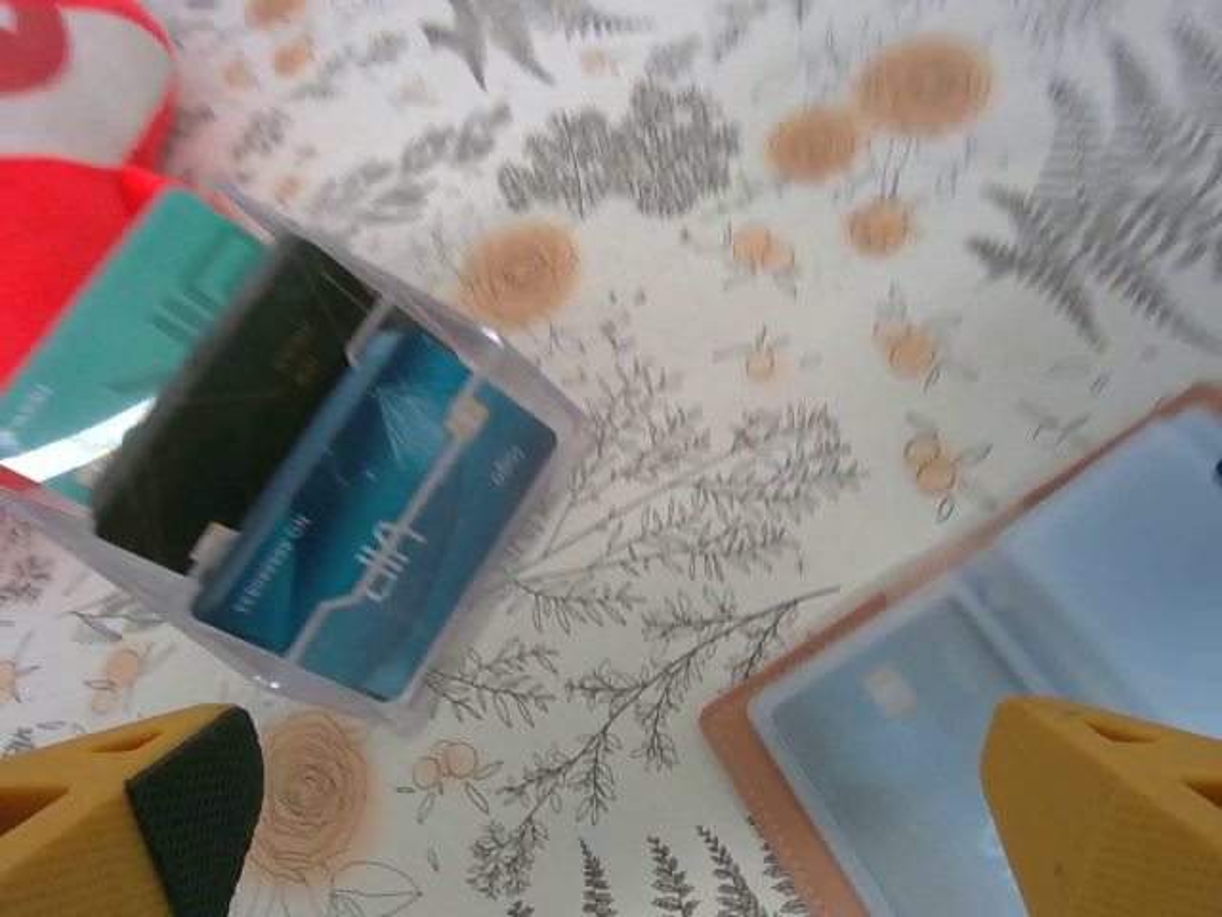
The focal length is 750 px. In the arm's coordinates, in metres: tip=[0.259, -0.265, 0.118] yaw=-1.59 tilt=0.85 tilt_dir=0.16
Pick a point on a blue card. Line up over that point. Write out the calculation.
Blue card: at (346, 572)
Going straight down, the gripper lands at: (704, 752)
Error right in the image: about -0.085 m
Error up in the image: about 0.043 m
Image right, in the arm's axes = (cos(yaw), sin(yaw)) = (cos(-1.59), sin(-1.59)) = (-0.019, -1.000)
Image up, in the arm's axes = (-sin(yaw), cos(yaw)) = (1.000, -0.019)
Move = error right * image right + error up * image up = -0.085 * (-0.019, -1.000) + 0.043 * (1.000, -0.019) = (0.045, 0.084) m
New position = tip + move = (0.259, -0.265) + (0.045, 0.084) = (0.304, -0.181) m
Distance to move = sqrt(0.045^2 + 0.084^2) = 0.095 m
Already lined up (within 0.02 m)? 0.095 >= 0.02, so no
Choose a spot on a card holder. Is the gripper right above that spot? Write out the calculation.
Card holder: at (961, 591)
Going straight down, the gripper lands at: (704, 752)
Error right in the image: about 0.066 m
Error up in the image: about 0.036 m
Image right, in the arm's axes = (cos(yaw), sin(yaw)) = (cos(-1.59), sin(-1.59)) = (-0.019, -1.000)
Image up, in the arm's axes = (-sin(yaw), cos(yaw)) = (1.000, -0.019)
Move = error right * image right + error up * image up = 0.066 * (-0.019, -1.000) + 0.036 * (1.000, -0.019) = (0.035, -0.067) m
New position = tip + move = (0.259, -0.265) + (0.035, -0.067) = (0.294, -0.332) m
Distance to move = sqrt(0.035^2 + (-0.067)^2) = 0.076 m
Lined up (within 0.02 m)? 0.076 >= 0.02, so no
